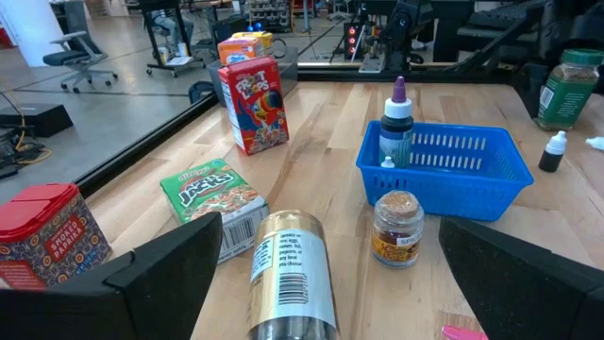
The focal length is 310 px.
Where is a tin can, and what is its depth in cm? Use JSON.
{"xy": [287, 274], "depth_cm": 22.1}
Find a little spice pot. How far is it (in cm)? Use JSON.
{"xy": [396, 227], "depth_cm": 27.7}
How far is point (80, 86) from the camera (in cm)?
383.6
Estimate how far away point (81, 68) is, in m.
3.837
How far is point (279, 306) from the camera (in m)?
0.200
